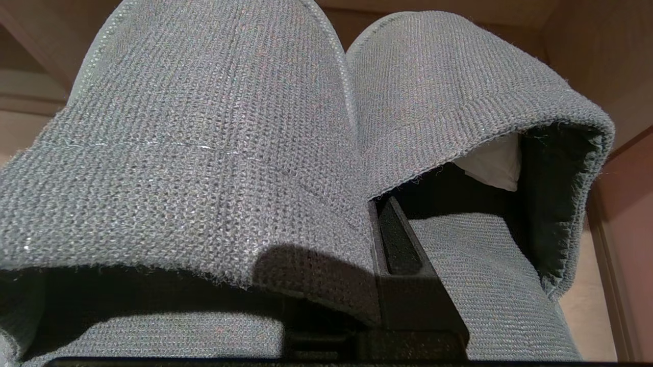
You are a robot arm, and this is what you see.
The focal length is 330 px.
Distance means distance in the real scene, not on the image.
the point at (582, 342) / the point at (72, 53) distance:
46.4 inches.
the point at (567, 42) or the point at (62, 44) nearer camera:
The point at (62, 44).
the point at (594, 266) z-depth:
26.6 inches.
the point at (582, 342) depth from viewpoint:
24.0 inches.
